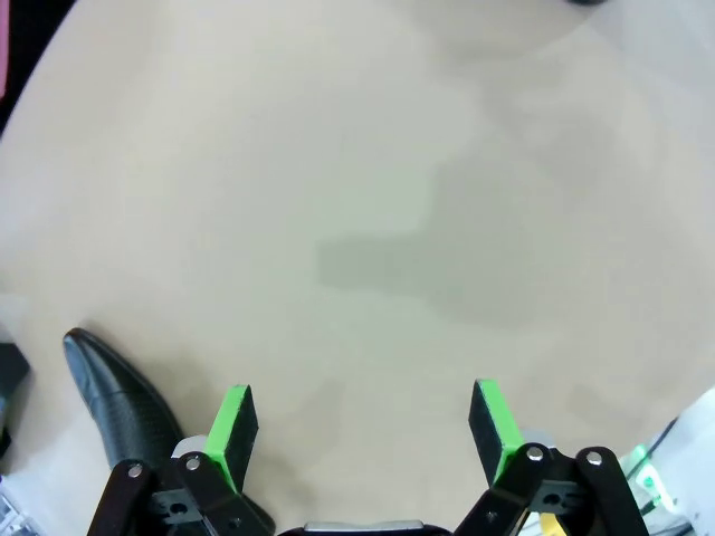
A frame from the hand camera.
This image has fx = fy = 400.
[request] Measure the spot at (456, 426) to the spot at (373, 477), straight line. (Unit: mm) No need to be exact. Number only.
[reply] 84
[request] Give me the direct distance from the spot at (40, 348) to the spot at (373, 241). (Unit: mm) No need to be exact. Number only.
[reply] 378
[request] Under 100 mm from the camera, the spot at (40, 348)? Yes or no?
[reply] No.
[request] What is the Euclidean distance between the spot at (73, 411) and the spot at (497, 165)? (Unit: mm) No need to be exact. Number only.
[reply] 473
